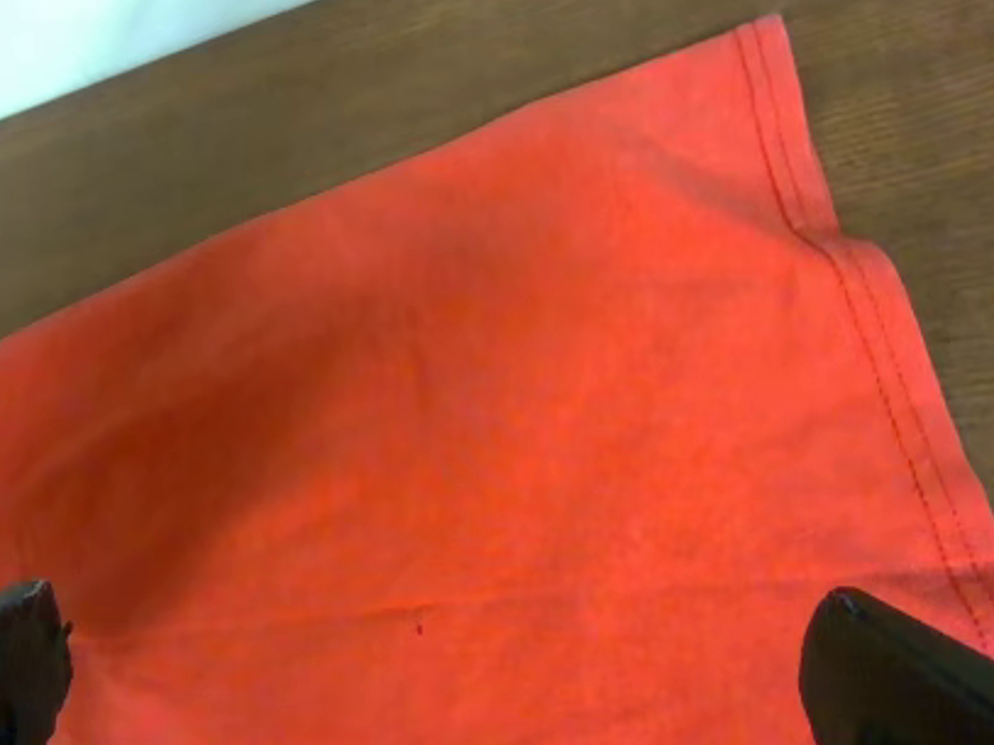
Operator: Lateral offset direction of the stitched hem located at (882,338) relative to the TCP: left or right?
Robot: Looks like right.
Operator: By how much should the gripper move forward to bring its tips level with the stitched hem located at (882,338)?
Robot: About 0.138 m, forward only.
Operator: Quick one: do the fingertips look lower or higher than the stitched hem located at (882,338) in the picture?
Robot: In the picture, the fingertips appear lower than the stitched hem located at (882,338).
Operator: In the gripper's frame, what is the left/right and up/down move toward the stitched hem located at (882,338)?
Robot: Move 0.130 m to the right and 0.026 m down.
